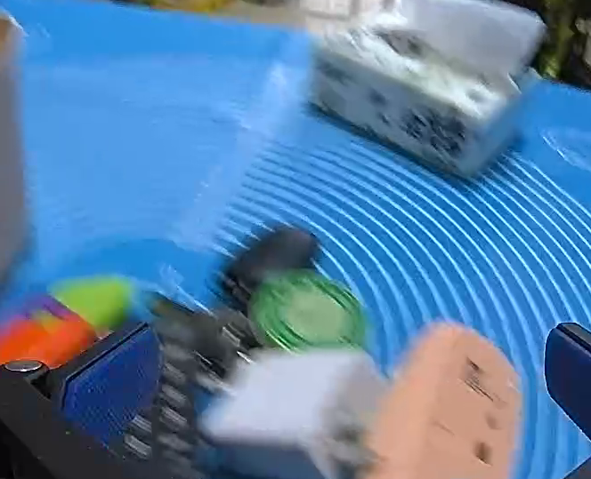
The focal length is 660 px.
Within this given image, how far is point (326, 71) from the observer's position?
43.0 centimetres

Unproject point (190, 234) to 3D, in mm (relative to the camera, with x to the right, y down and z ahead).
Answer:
(-56, -2, 350)

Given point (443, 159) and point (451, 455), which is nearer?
point (451, 455)

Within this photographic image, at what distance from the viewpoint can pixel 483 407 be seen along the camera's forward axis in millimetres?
237

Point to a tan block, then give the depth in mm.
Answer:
[445,416], 222 mm

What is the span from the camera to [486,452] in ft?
0.75

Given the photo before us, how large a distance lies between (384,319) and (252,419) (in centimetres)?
10.7

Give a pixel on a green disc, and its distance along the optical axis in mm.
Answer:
(307, 309), 284 mm

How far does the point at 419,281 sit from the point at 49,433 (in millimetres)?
274

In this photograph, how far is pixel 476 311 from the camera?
0.32 m

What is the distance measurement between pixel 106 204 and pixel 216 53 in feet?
0.65

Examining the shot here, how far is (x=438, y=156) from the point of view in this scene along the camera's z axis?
0.40 meters

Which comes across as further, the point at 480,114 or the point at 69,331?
the point at 480,114

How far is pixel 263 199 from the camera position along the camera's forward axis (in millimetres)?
376

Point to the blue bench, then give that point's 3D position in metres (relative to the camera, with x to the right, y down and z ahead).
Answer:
[454, 194], at (0.095, -0.027, 0.392)

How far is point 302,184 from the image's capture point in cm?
38.9

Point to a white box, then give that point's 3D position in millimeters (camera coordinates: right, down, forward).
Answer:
(289,411), at (-3, 58, 221)

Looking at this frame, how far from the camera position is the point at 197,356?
26.8cm

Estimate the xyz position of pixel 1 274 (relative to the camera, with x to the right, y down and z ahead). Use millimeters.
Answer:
(-142, 19, 301)
